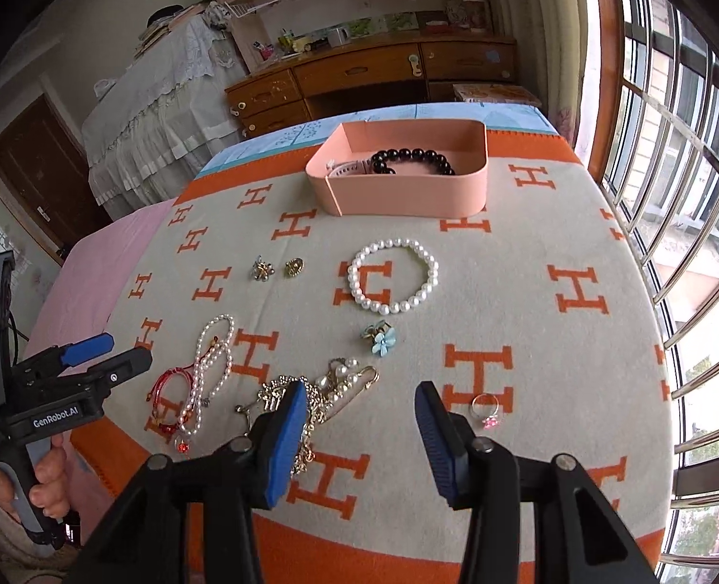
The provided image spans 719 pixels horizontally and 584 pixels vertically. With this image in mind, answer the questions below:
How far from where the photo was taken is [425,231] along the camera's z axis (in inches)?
9.91

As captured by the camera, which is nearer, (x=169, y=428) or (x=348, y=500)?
(x=348, y=500)

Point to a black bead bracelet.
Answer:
(415, 157)

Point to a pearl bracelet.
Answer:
[393,277]

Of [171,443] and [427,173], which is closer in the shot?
[171,443]

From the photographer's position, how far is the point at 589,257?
192mm

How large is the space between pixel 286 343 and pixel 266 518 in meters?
0.134

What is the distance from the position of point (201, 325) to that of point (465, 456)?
0.270m

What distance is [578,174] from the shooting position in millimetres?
250

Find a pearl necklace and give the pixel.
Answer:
[211, 365]

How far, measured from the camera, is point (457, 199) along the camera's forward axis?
0.233m

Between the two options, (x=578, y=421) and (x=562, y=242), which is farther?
(x=562, y=242)

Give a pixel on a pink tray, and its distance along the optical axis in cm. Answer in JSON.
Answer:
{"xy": [408, 198], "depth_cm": 24.9}

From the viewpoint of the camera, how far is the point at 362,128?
0.328 metres

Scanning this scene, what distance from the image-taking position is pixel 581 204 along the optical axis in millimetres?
226

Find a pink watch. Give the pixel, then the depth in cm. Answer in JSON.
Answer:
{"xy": [348, 168], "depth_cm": 31.9}

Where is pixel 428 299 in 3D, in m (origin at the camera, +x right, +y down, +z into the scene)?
(0.051, 0.005, 0.212)

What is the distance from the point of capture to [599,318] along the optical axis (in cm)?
16.3

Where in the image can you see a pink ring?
[487, 411]

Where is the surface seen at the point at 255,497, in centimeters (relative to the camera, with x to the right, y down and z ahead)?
(-2.7, 5.2, 5.8)

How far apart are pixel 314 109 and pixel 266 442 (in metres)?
1.317

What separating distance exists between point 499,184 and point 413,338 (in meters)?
0.195

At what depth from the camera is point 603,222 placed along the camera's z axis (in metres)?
0.206
